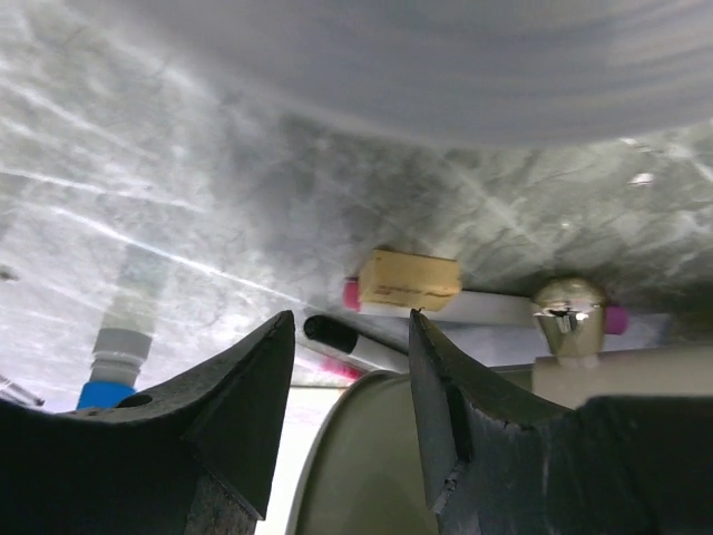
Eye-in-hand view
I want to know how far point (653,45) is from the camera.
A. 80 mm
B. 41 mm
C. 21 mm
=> A
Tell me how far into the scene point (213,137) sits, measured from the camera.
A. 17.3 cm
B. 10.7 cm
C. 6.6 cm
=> B
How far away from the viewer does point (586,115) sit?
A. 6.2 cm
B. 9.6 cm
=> B
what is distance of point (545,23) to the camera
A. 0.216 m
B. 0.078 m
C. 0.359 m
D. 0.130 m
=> B
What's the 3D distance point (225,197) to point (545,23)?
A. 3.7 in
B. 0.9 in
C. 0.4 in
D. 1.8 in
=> A
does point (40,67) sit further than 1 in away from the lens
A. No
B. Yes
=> B
